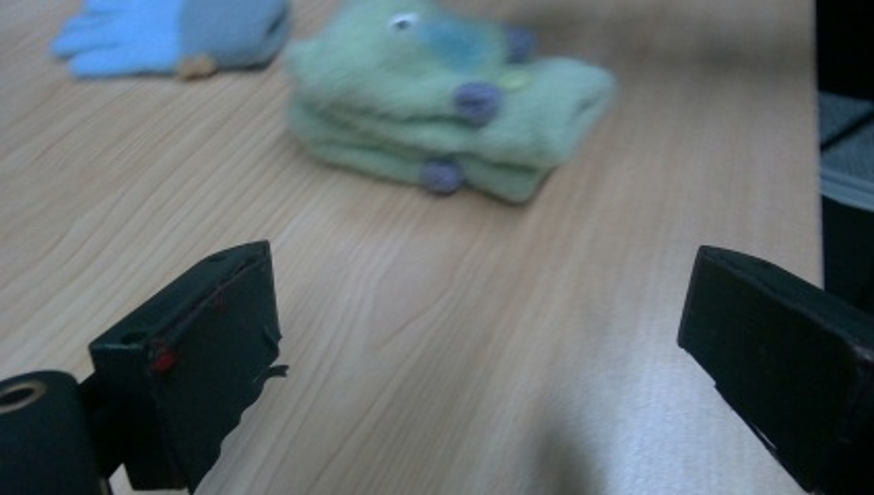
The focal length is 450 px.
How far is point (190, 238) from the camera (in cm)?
16.7
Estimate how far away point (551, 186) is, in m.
0.181
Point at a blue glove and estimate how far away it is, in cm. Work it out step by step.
Location: (170, 36)
Edges: (56, 39), (287, 39)
Size in the image = 287 - 56 = 231 px
Actual size ≈ 12.8 cm
Distance from the camera = focal length × actual size / size in the image = 450 × 12.8 / 231 = 24.9 cm
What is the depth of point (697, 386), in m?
0.130
